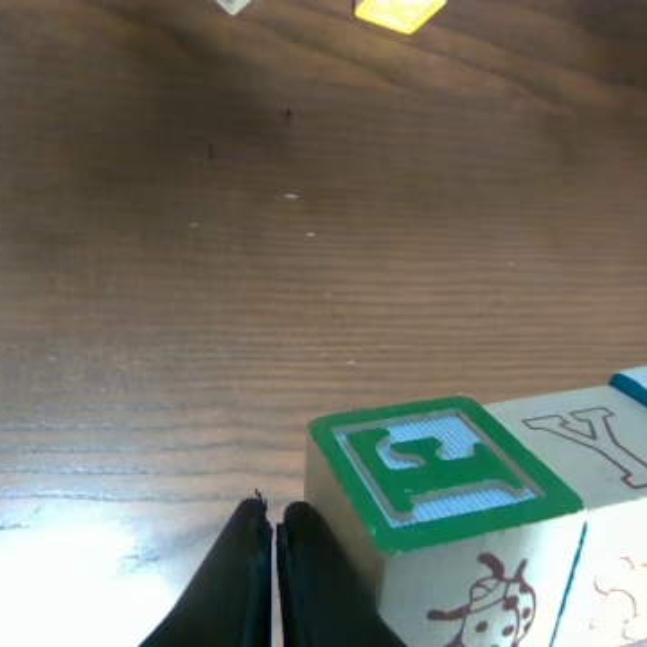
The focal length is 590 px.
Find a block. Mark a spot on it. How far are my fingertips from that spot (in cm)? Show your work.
Where the fingertips would meet: at (273, 531), depth ≈ 9.5 cm
Block: at (448, 509), depth ≈ 7.6 cm
Forward = object depth - fingertip depth = 7.6 - 9.5 = -1.9 cm
Right of the fingertips ≈ 2.3 cm
Down from the fingertips ≈ -1.0 cm
Total distance = sqrt(forward^2 + right^2 + down^2) = sqrt((-1.9)^2 + 2.3^2 + (-1.0)^2) = 3.1 cm
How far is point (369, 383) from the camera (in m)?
0.256
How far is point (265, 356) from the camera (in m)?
0.241
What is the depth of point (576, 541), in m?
0.078
